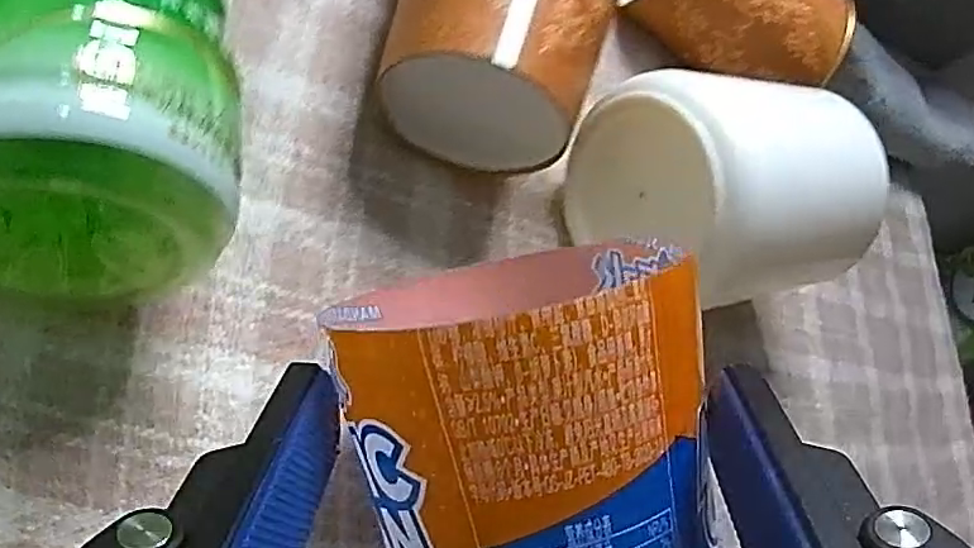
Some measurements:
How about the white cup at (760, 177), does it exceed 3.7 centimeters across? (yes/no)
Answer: yes
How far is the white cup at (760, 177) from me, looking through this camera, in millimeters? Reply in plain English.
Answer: The white cup at (760, 177) sits 201 millimeters from the camera.
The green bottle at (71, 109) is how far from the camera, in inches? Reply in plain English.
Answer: The green bottle at (71, 109) has a depth from the camera of 3.7 inches.
